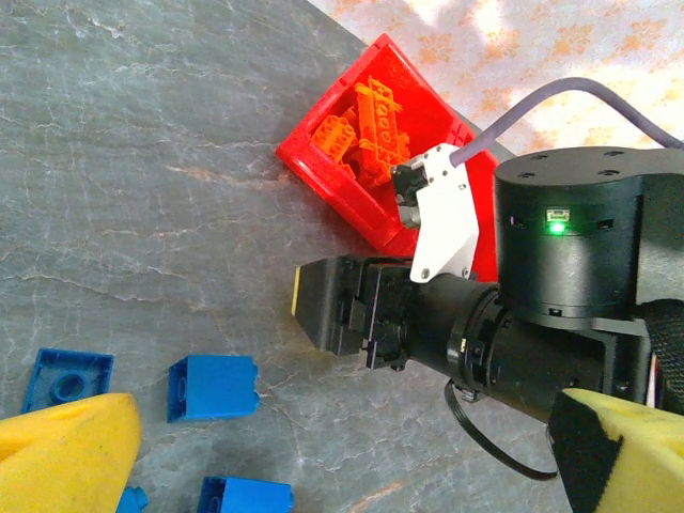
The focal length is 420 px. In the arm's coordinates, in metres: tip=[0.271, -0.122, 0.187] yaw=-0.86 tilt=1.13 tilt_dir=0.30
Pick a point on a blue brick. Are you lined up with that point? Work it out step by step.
Blue brick: at (212, 387)
Where the gripper would land, going straight down: (125, 461)
Gap right in the picture ≈ 0.028 m
Gap up in the picture ≈ 0.035 m
Picture right, in the arm's axes = (cos(yaw), sin(yaw)) = (cos(-0.86), sin(-0.86)) = (0.652, -0.758)
Picture up, in the arm's axes = (-sin(yaw), cos(yaw)) = (0.758, 0.652)
Move = gap right × picture right + gap up × picture up = 0.028 × (0.652, -0.758) + 0.035 × (0.758, 0.652) = (0.045, 0.002) m
Goal = tip + move = (0.271, -0.122) + (0.045, 0.002) = (0.316, -0.120) m
Length of the move = √(0.045² + 0.002²) = 0.045 m
Lined up (within 0.02 m)? 0.045 ≥ 0.02, so no
